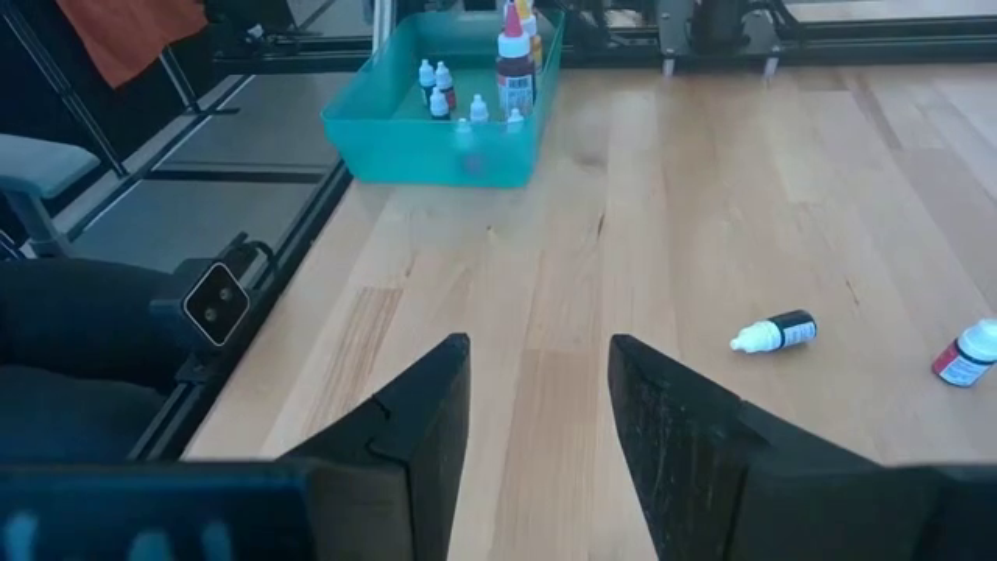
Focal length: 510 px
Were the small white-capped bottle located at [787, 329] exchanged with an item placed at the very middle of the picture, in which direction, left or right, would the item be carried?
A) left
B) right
B

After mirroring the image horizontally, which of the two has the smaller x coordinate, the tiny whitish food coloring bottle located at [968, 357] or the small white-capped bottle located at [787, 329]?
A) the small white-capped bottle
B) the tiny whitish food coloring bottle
B

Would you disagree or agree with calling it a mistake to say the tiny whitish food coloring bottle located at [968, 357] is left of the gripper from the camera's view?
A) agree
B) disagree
A

